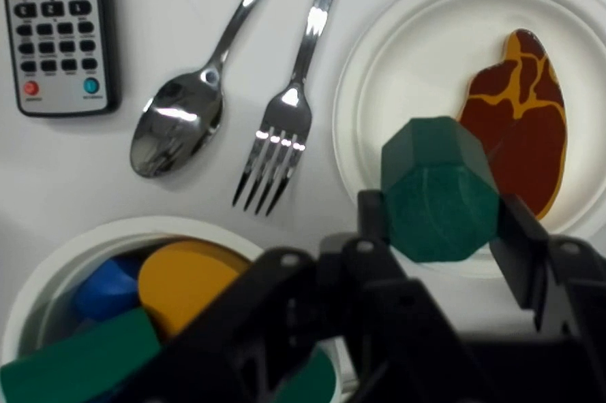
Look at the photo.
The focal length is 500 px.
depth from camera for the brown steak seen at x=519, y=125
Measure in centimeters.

~23.9 centimeters

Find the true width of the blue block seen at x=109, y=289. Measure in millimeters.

~28 millimeters

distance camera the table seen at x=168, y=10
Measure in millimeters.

~257 millimeters

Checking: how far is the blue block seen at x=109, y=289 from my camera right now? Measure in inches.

~9.2 inches

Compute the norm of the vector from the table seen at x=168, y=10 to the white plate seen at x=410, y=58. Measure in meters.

~0.127 meters

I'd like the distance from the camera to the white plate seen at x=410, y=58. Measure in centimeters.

~24.8 centimeters

